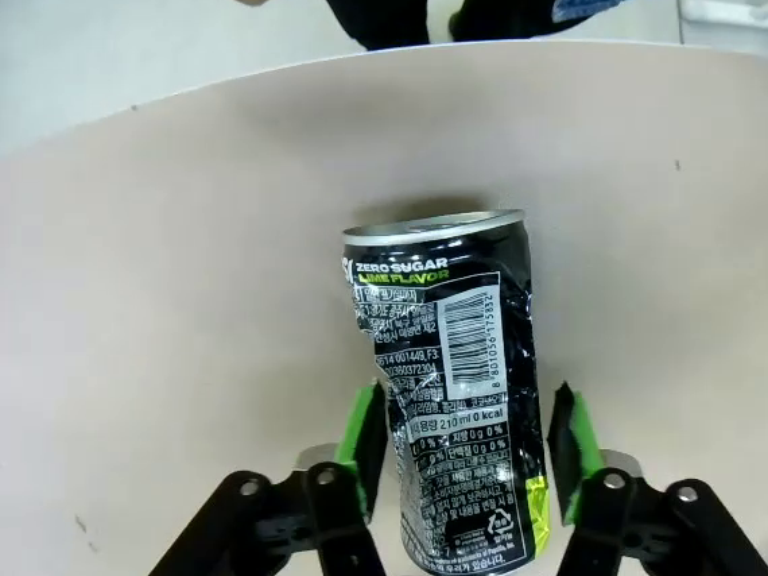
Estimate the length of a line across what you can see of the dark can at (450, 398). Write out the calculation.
Physical size ≈ 4.2 cm
Opposite edges: (388, 407), (536, 387)
Size in pixels = √((536 − 388)² + (407 − 387)²) = 149 px
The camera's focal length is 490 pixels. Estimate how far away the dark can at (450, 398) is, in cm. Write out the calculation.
Depth = focal length × physical size ÷ size in pixels = 490 × 4.2 ÷ 149 = 13.8 cm
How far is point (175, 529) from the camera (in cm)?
17.9
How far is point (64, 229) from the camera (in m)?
0.150
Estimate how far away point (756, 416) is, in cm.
18.9
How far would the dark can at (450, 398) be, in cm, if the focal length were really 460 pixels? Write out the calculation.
Depth = focal length × physical size ÷ size in pixels = 460 × 4.2 ÷ 149 = 13.0 cm
